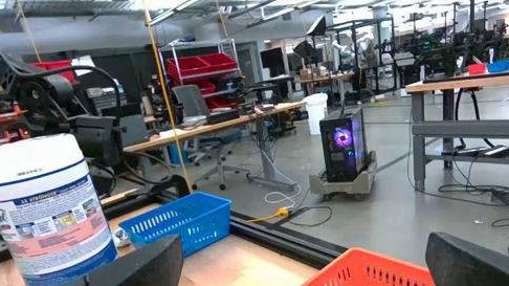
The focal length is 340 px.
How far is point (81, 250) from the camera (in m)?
0.326
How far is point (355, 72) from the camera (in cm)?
453.2
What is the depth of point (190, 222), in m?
0.502
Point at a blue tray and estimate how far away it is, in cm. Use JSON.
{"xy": [193, 223], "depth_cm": 50.7}
